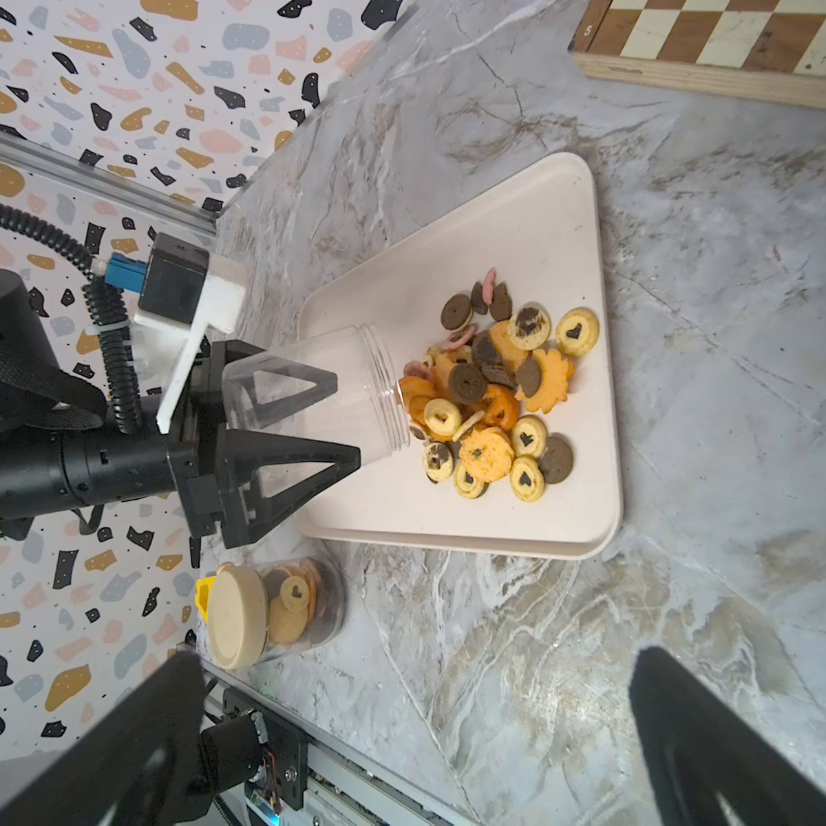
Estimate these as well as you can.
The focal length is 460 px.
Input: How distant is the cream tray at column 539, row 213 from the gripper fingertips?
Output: Approximately 13.0 inches.
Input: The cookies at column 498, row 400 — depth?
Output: Around 13.4 inches.
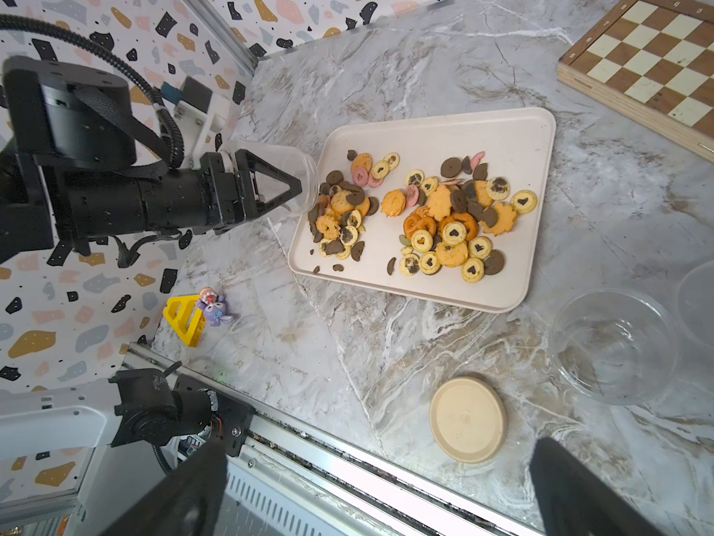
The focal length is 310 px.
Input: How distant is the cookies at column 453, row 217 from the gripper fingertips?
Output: Approximately 14.3 inches.
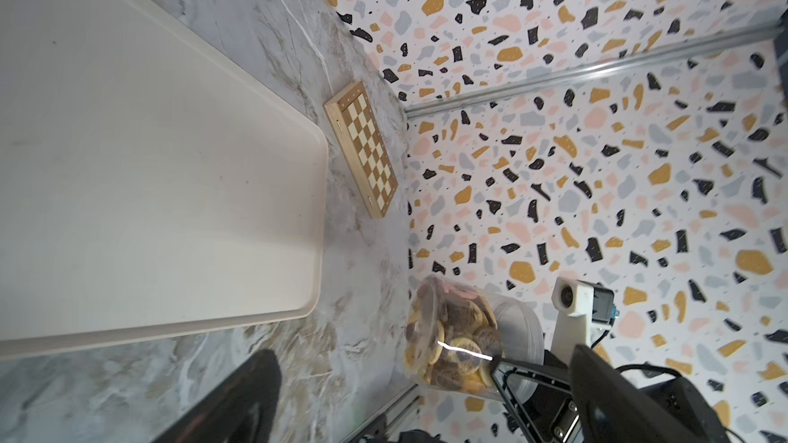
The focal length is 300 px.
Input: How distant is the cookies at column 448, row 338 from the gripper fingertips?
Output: Approximately 6.1 inches.
